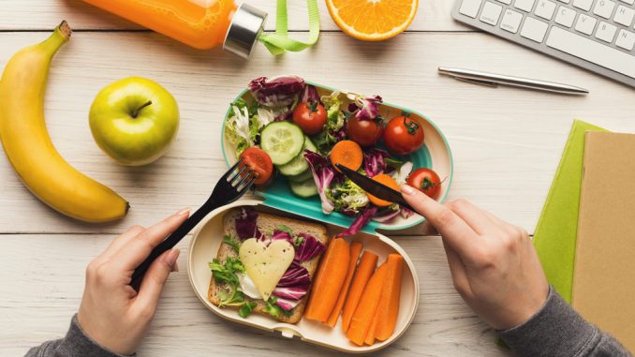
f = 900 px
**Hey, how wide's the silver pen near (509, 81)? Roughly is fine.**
8 mm

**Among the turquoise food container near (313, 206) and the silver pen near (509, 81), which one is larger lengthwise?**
The turquoise food container

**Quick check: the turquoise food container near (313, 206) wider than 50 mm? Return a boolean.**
True

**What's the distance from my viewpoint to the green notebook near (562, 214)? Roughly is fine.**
786 mm

